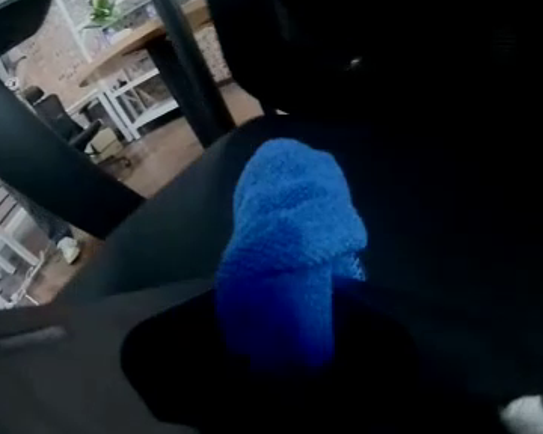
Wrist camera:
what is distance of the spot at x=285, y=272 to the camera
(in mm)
74 mm
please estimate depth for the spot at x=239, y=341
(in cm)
8 cm
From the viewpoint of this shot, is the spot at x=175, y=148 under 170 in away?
yes
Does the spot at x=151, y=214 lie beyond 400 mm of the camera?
no
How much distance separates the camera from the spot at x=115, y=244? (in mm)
161 mm
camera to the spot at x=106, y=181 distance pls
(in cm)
18 cm
